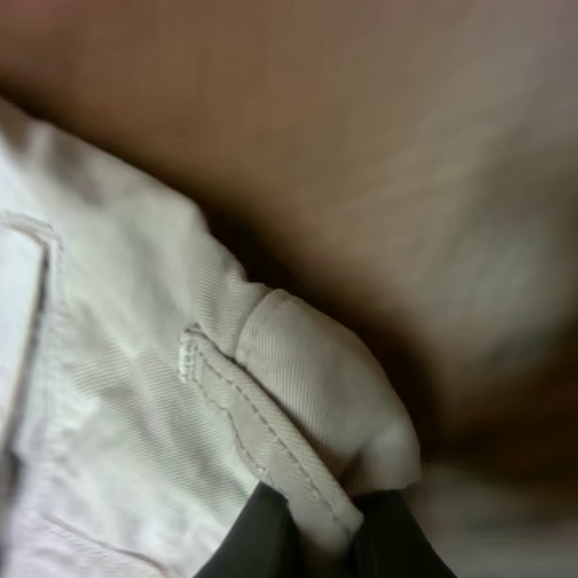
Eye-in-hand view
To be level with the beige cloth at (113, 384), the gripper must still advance 0.04 m.
